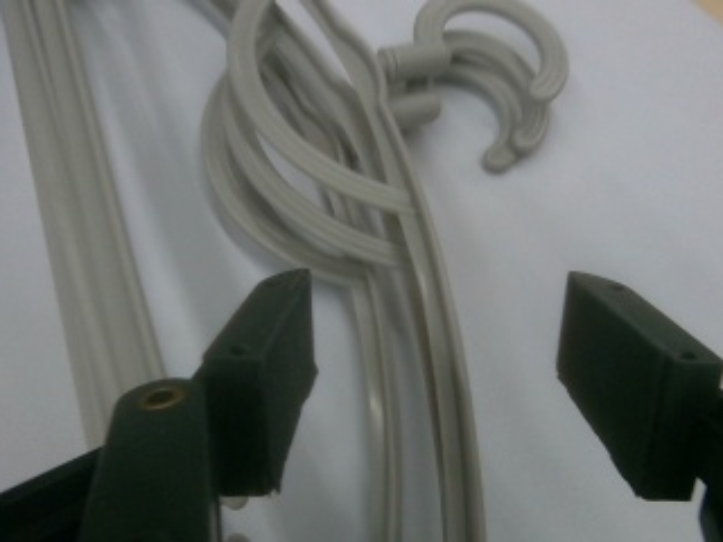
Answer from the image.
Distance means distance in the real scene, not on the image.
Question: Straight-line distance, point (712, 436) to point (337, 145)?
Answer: 15.7 cm

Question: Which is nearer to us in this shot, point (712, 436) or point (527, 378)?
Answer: Point (712, 436)

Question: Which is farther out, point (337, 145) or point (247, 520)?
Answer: Point (337, 145)

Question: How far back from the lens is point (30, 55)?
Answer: 21.8 cm

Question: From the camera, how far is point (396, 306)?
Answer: 16.9 cm

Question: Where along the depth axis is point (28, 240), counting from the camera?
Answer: 18.1 cm

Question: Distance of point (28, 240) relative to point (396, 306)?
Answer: 13.3 cm

